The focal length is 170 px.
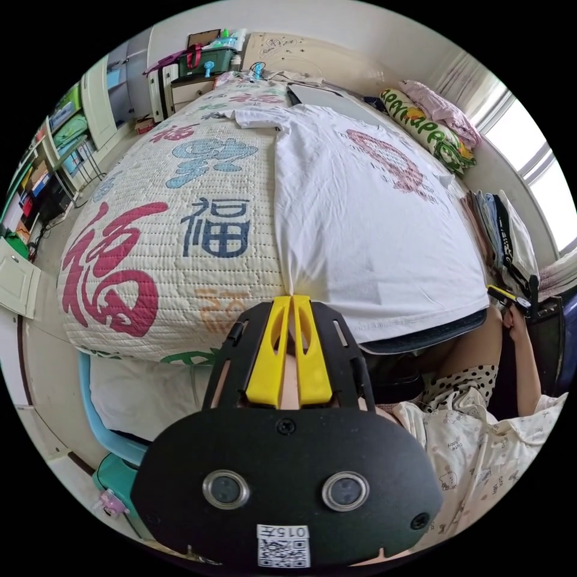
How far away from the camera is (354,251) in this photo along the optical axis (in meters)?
0.230

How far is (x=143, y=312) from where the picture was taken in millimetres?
171

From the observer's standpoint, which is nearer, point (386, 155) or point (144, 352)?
point (144, 352)

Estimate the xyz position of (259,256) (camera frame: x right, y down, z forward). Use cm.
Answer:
(-3.8, -4.8, 20.7)

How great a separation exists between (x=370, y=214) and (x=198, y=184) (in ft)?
0.998

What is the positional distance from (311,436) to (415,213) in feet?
1.482

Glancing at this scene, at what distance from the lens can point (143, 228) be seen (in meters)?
0.173

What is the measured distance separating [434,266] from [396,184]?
234 mm

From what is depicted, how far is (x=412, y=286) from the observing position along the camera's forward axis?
9.31 inches

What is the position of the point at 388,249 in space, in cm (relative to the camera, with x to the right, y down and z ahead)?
(16.4, -7.5, 24.7)

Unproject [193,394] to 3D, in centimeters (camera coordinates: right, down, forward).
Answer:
(-28.2, 29.3, 39.6)

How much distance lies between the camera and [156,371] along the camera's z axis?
0.361 metres

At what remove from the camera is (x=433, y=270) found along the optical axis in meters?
0.262

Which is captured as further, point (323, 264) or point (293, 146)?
point (293, 146)

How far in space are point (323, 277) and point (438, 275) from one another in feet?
0.872

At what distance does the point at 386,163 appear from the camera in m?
0.352

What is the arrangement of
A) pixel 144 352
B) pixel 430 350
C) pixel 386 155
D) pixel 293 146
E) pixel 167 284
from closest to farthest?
1. pixel 167 284
2. pixel 144 352
3. pixel 293 146
4. pixel 386 155
5. pixel 430 350

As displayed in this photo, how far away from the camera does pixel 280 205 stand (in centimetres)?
23.0

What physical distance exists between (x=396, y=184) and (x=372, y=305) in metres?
0.350

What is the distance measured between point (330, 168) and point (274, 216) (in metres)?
0.183

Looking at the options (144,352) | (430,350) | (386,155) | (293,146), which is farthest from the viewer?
(430,350)

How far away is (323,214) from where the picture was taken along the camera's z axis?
0.779ft

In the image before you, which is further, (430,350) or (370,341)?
(430,350)
